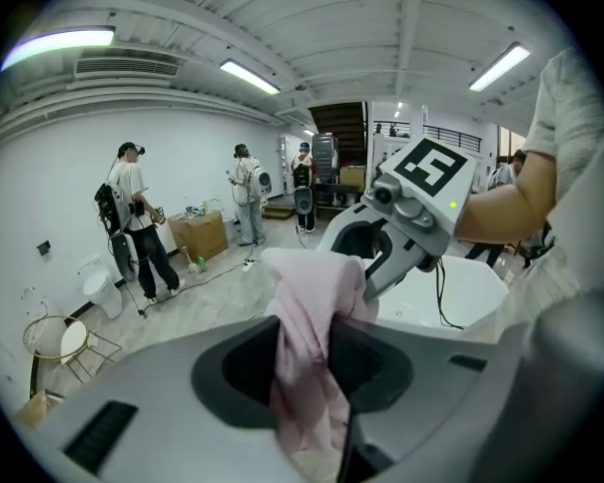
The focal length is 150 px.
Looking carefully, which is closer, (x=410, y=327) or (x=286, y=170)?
(x=410, y=327)

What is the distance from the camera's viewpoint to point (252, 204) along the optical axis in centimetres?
232.2

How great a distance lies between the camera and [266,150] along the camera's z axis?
396.5cm

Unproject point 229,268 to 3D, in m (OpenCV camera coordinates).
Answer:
(-0.973, 0.367, 1.876)

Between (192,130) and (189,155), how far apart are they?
49.1cm

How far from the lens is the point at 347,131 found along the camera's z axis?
11.872 feet

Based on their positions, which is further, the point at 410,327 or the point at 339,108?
the point at 339,108

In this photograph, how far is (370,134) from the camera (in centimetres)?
279.1

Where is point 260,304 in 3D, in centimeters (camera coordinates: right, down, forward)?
(-40.2, 61.1, 135.3)

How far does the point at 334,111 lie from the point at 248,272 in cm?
413.5

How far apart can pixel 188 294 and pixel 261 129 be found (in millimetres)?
4348

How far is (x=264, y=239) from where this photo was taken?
2.685 m

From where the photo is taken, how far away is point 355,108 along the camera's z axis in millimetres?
2807

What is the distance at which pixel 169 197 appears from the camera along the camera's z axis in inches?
78.45

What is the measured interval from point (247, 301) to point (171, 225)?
194.9 centimetres

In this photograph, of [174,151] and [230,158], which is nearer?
[174,151]

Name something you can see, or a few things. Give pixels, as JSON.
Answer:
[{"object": "cloth", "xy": [312, 347]}]

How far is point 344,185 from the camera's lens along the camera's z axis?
9.241 ft
